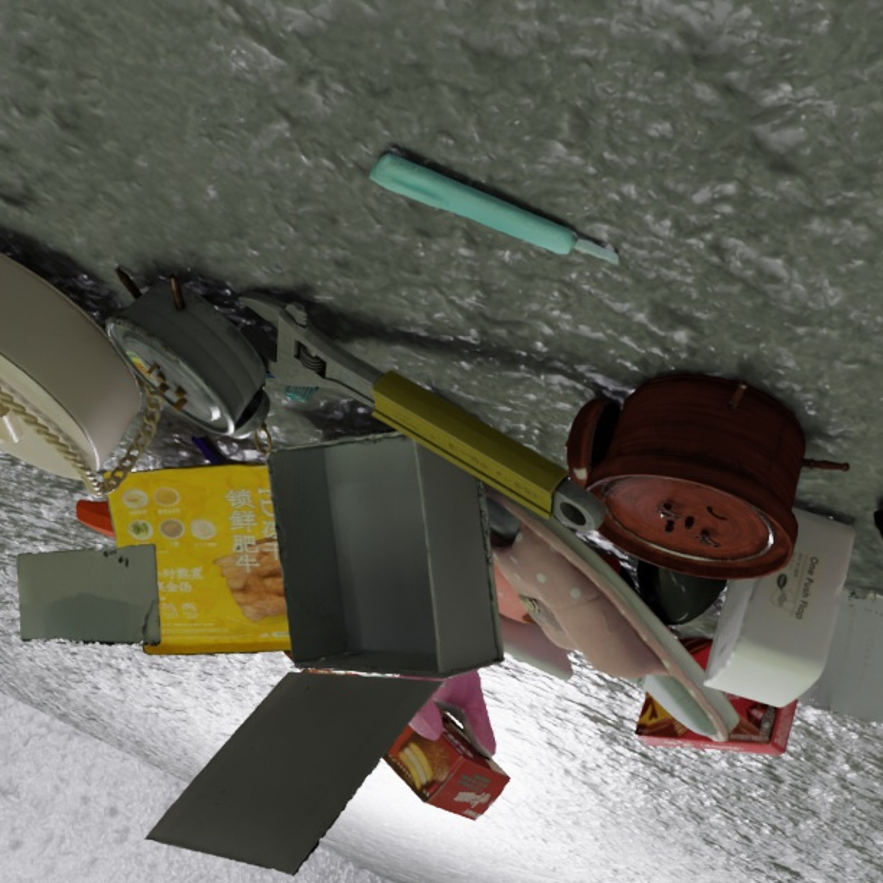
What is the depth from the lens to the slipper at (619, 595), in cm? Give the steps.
Edge pixels: (509, 496), (704, 734)
Physical size across the view ≈ 21.7 cm
Size in pixels = √((704 - 509)² + (734 - 496)²) = 308 px
Focal length ≈ 1320 px
Depth = focal length · physical size / size in pixels = 1320 · 21.7 / 308 = 93.0 cm
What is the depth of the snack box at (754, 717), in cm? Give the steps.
Edge pixels: (642, 702), (796, 703)
Physical size across the view ≈ 12.0 cm
Size in pixels = √((796 - 642)² + (703 - 702)²) = 154 px
Depth = focal length · physical size / size in pixels = 1320 · 12.0 / 154 = 102.9 cm
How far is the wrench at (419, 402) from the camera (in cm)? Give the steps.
Edge pixels: (242, 299), (601, 520)
Physical size across the view ≈ 24.7 cm
Size in pixels = √((601 - 242)² + (520 - 299)²) = 422 px
Depth = focal length · physical size / size in pixels = 1320 · 24.7 / 422 = 77.3 cm
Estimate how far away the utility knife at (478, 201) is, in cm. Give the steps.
Edge pixels: (378, 157), (616, 263)
Physical size across the view ≈ 12.5 cm
Size in pixels = √((616 - 378)² + (263 - 157)²) = 261 px
Depth = focal length · physical size / size in pixels = 1320 · 12.5 / 261 = 63.2 cm
